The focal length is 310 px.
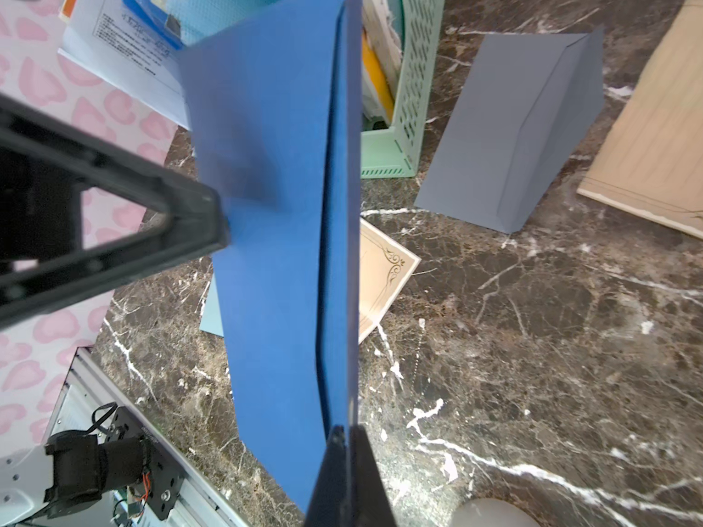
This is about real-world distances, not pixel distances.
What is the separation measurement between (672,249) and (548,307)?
10.5 cm

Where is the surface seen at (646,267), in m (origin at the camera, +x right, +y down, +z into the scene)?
(0.259, 0.003, 0.276)

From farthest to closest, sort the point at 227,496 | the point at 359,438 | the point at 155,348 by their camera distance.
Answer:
the point at 155,348
the point at 227,496
the point at 359,438

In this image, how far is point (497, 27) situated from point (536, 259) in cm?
28.0

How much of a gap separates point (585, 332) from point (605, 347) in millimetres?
18

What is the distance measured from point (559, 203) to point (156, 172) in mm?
355

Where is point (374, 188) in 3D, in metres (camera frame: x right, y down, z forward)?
(0.030, -0.093, 0.416)

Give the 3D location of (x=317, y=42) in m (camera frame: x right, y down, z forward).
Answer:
(-0.010, -0.062, 0.094)

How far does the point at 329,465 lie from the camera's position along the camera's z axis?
0.248 feet

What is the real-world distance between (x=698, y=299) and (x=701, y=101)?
0.554ft

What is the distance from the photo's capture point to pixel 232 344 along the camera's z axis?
175 millimetres

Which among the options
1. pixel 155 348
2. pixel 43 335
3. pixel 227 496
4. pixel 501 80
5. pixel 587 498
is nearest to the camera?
pixel 587 498

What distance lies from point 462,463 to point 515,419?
65mm

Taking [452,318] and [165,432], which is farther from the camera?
[165,432]

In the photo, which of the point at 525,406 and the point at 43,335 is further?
the point at 43,335

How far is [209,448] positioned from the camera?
1.450 feet

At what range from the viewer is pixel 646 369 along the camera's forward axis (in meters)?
0.261

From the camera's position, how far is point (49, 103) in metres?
0.533

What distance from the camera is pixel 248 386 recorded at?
0.180 metres

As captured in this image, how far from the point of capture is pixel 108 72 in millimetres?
343

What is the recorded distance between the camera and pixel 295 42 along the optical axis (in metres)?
0.100

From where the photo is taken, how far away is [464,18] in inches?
16.35

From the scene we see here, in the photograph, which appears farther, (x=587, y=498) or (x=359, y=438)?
(x=587, y=498)
